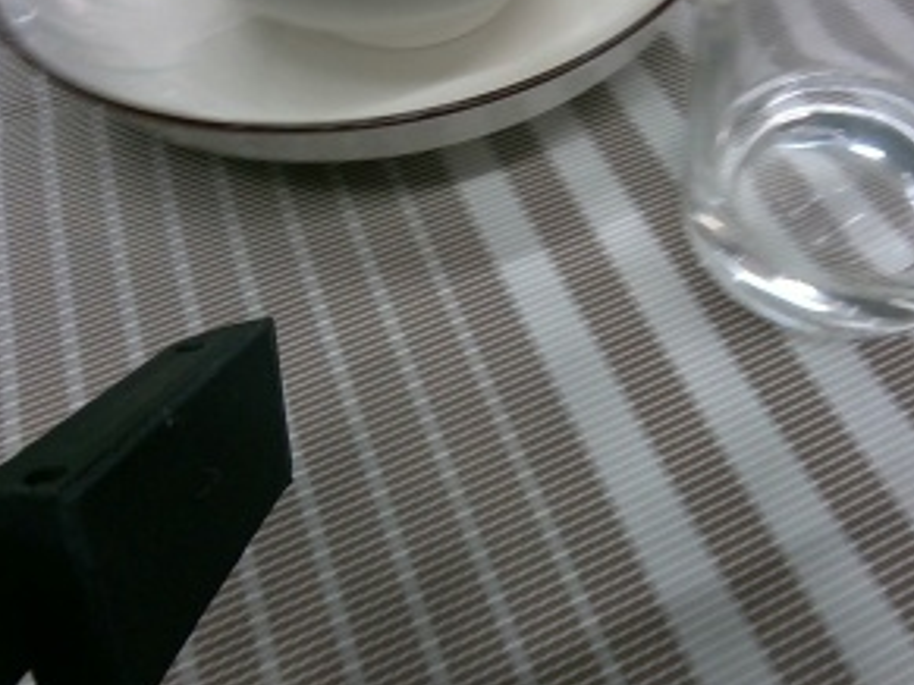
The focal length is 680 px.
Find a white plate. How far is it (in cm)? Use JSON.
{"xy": [259, 89], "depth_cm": 16.6}
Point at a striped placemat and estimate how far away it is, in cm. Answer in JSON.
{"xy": [620, 507], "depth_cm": 12.2}
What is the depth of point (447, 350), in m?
0.139
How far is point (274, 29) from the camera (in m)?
0.178
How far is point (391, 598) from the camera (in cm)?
11.7
